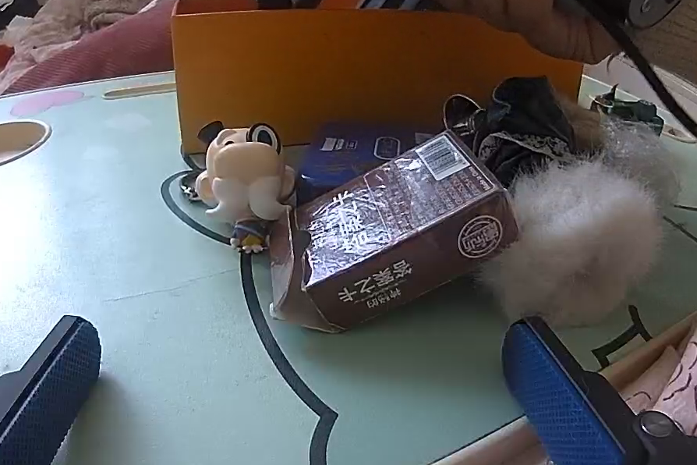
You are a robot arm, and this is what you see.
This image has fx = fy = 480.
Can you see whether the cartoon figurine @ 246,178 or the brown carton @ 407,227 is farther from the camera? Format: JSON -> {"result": "cartoon figurine"}
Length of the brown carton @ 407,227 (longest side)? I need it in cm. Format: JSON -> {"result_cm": 6.6}
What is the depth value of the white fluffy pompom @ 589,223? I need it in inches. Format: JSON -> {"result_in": 4.2}
